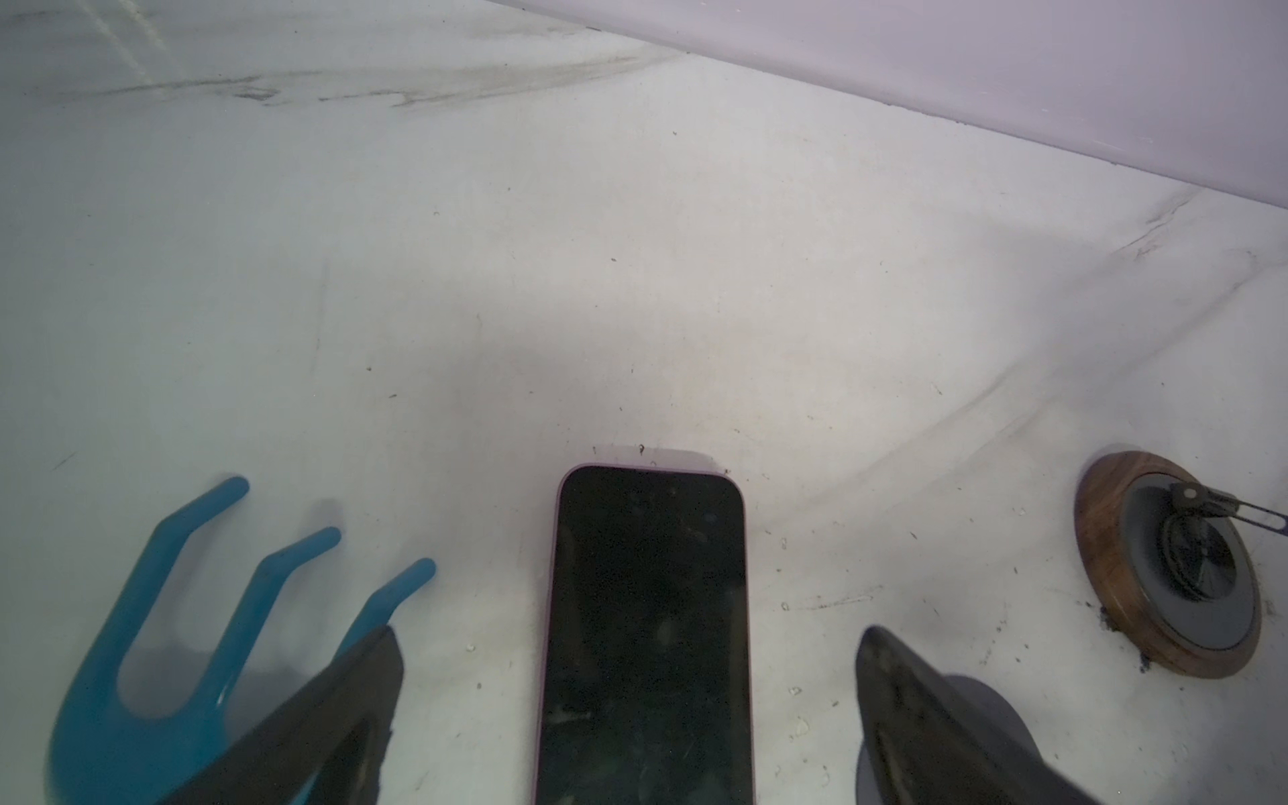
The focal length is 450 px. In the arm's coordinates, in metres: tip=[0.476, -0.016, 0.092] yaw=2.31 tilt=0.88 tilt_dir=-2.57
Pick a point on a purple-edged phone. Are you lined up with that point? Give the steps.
Purple-edged phone: pixel (646, 700)
Where the gripper would land if lowered vertically: (600, 631)
Error right in the image ~ 0.016 m
Error up in the image ~ -0.019 m
Image right, in the arm's axes = (cos(yaw), sin(yaw)) = (cos(2.31), sin(2.31)) = (-0.674, 0.739)
Image up, in the arm's axes = (-sin(yaw), cos(yaw)) = (-0.739, -0.674)
Move = error right * image right + error up * image up = 0.016 * (-0.674, 0.739) + (-0.019) * (-0.739, -0.674) = (0.003, 0.025) m
Goal = tip + move = (0.476, -0.016) + (0.003, 0.025) = (0.479, 0.009) m
Distance to move = sqrt(0.003**2 + 0.025**2) = 0.025 m
Lined up (within 0.02 m)? 0.025 >= 0.02, so no
